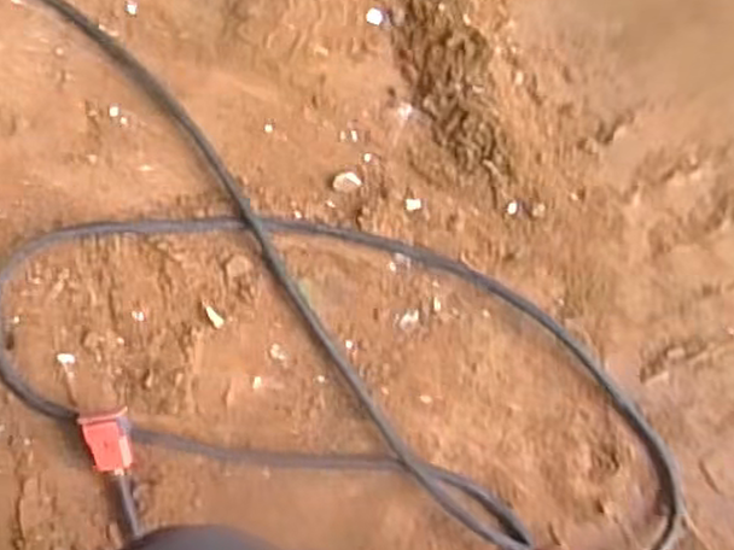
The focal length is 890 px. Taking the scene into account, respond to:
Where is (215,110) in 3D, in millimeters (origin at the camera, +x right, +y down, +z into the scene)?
(-131, -142, 759)

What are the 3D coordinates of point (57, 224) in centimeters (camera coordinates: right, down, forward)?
(-26.0, -4.2, 72.6)

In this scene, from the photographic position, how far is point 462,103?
2.503 feet

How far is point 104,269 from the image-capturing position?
71.8cm

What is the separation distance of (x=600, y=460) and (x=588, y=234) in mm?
190

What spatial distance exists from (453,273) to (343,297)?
96 millimetres

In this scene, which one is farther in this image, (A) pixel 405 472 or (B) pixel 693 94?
(B) pixel 693 94

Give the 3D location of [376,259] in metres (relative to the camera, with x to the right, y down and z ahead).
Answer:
(0.007, -0.012, 0.746)

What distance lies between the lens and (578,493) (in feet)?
2.43

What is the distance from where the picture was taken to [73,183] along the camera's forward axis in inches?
28.90

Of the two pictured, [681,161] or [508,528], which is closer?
[508,528]

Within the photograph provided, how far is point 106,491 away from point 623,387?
43.2 centimetres

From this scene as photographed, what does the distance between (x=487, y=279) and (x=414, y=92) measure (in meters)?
0.17

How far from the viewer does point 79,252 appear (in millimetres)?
719

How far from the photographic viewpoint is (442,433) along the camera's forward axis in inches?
28.99

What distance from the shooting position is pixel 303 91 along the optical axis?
767mm

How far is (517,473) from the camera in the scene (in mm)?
740

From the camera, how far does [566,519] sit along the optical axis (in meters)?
0.74

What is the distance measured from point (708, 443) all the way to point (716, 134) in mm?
267

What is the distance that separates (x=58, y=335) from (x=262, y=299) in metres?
0.17
